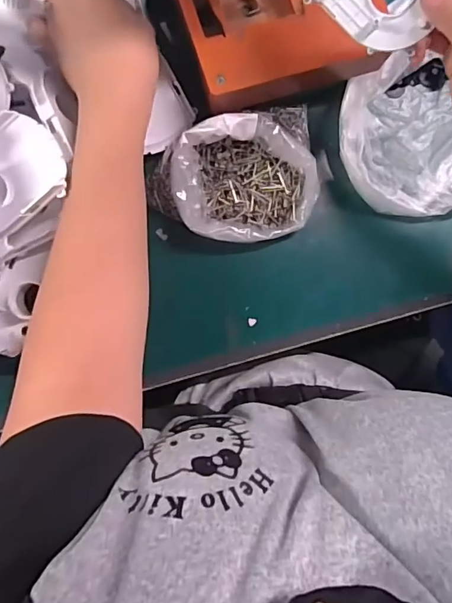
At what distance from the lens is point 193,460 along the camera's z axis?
284 millimetres

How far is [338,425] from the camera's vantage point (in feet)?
1.048

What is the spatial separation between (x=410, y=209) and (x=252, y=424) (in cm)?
21.5

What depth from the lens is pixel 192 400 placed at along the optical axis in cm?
44.5

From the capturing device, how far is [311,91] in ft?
1.239

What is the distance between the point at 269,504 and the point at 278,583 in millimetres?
39

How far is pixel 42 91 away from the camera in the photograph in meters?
0.326

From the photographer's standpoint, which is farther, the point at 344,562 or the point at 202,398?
the point at 202,398

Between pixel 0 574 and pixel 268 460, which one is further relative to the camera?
pixel 268 460

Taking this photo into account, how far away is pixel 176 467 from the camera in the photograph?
0.280 metres

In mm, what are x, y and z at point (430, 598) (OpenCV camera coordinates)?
(90, 125, 220)

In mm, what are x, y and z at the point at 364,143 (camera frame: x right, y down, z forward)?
(115, -131, 365)

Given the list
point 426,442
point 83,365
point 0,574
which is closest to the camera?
point 0,574

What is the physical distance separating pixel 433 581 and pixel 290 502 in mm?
76

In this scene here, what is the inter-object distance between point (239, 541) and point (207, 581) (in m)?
0.026

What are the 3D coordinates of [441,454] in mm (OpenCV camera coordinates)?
(120, 81, 267)

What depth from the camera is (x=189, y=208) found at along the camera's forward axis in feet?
1.165

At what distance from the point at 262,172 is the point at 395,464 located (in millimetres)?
229

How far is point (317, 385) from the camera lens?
42.3 cm

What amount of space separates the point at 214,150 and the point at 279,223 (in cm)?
7.9

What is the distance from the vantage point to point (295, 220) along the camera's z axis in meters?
0.377

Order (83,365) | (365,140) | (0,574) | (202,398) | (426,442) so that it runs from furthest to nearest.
(202,398)
(365,140)
(83,365)
(426,442)
(0,574)

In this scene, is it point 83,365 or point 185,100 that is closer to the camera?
point 83,365
